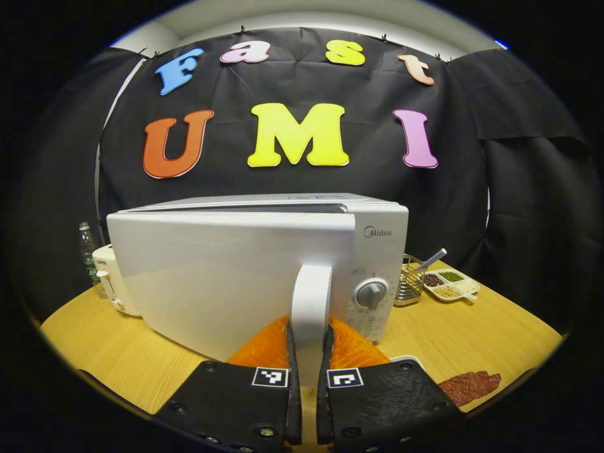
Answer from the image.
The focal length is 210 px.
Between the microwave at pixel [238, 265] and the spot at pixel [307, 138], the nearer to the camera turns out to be the microwave at pixel [238, 265].
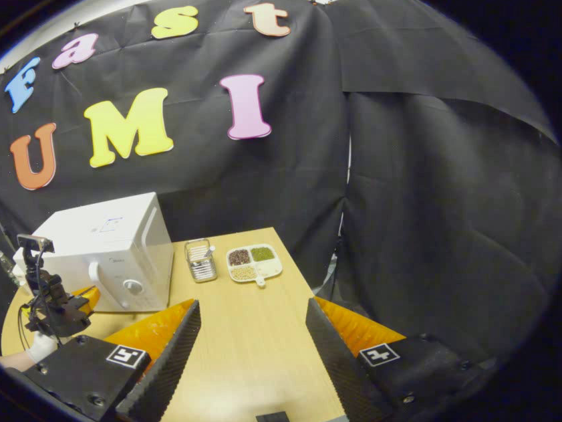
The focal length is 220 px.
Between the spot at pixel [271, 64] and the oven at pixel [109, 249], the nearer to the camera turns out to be the oven at pixel [109, 249].
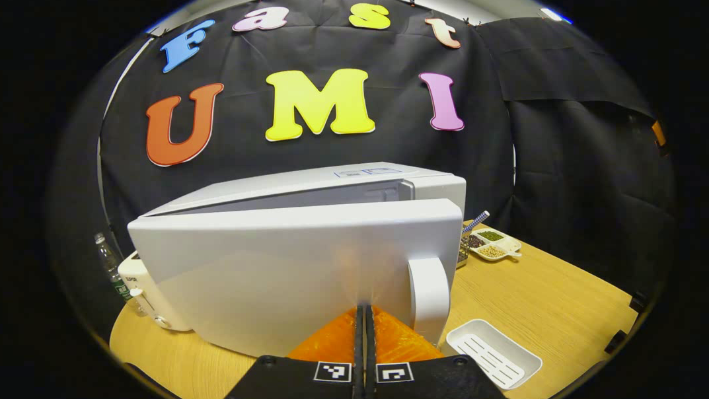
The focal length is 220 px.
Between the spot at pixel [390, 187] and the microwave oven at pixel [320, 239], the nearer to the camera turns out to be the microwave oven at pixel [320, 239].
